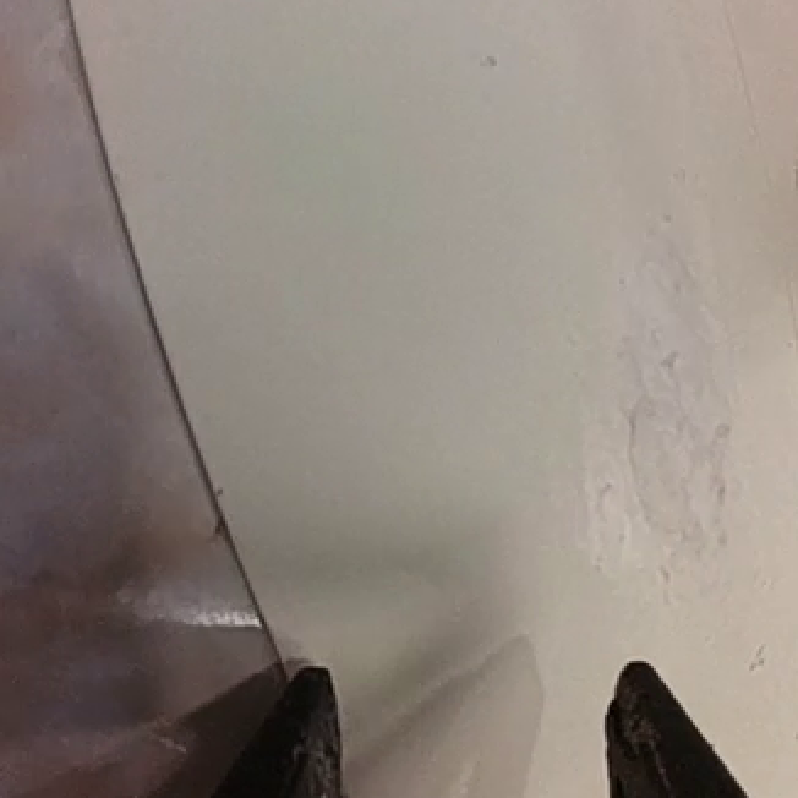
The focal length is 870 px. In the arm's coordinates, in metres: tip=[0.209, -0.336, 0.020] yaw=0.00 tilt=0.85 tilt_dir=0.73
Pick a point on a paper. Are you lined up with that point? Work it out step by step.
Paper: at (571, 209)
Where the gripper would land if it went straight down: (403, 669)
Gap right in the image ≈ 0.031 m
Gap up in the image ≈ 0.063 m
Image right, in the arm's axes = (cos(yaw), sin(yaw)) = (cos(0.00), sin(0.00)) = (1.000, 0.000)
Image up, in the arm's axes = (-sin(yaw), cos(yaw)) = (0.000, 1.000)
Move = gap right × image right + gap up × image up = 0.031 × (1.000, 0.000) + 0.063 × (0.000, 1.000) = (0.031, 0.063) m
Target = tip + move = (0.209, -0.336) + (0.031, 0.063) = (0.240, -0.273) m
Distance to move = √(0.031² + 0.063²) = 0.070 m
Lined up (within 0.02 m)? 0.070 ≥ 0.02, so no
